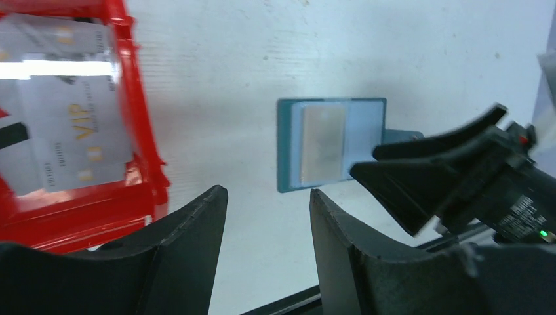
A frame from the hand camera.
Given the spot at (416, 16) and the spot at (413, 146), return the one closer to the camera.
the spot at (413, 146)

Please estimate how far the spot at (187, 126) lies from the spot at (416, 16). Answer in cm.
about 33.3 cm

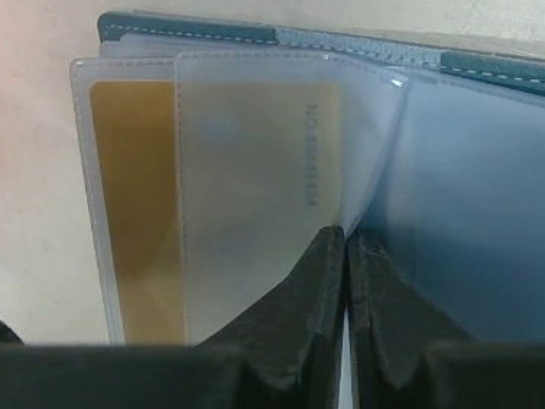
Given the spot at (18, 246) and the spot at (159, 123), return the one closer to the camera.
the spot at (159, 123)

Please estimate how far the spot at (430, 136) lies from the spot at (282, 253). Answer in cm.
about 4.6 cm

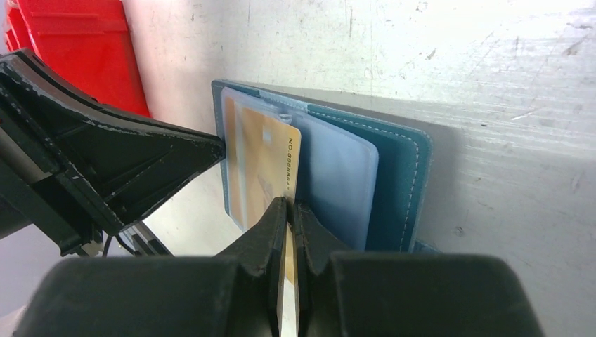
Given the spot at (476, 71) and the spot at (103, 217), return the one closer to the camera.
the spot at (476, 71)

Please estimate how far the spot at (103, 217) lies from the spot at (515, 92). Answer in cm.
about 19.4 cm

